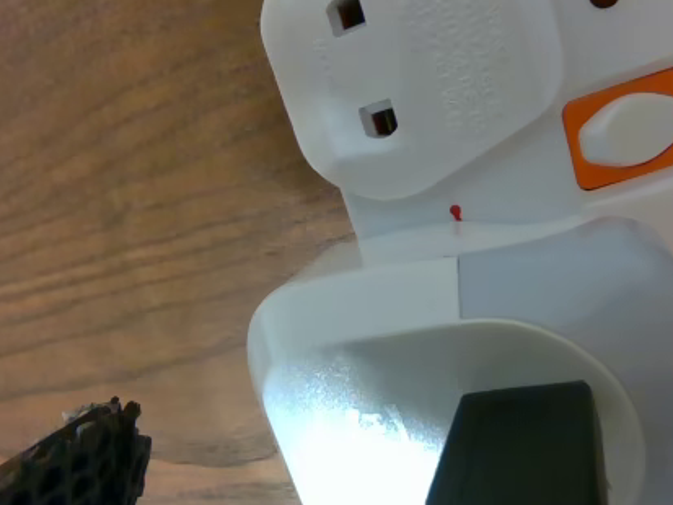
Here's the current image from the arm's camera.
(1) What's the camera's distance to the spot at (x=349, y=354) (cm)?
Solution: 7.4
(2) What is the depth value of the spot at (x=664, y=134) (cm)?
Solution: 8.1
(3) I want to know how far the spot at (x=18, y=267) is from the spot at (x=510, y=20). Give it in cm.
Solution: 17.0
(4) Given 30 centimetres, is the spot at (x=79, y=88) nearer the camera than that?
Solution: yep
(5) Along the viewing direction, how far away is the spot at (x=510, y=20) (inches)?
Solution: 3.0
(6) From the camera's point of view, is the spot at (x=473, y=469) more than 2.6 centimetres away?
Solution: yep
